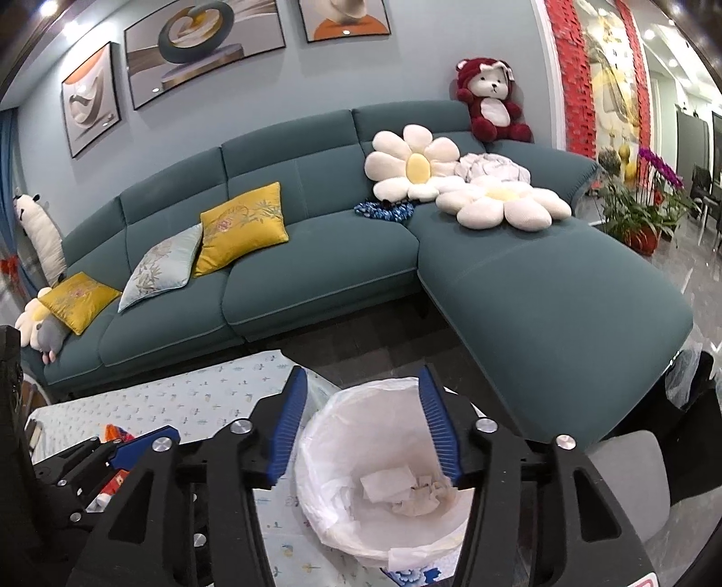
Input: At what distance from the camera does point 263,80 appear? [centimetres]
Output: The z-distance from the camera to point 263,80 is 109 centimetres.
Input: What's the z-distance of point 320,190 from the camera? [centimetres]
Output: Relative to the camera, point 320,190 sits at a depth of 126 centimetres.
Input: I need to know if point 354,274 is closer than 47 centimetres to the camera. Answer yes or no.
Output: No
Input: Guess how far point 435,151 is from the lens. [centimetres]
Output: The depth of point 435,151 is 124 centimetres.
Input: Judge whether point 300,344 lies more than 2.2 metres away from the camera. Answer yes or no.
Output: No
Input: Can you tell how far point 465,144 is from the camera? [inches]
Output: The camera sees point 465,144 at a depth of 51 inches.
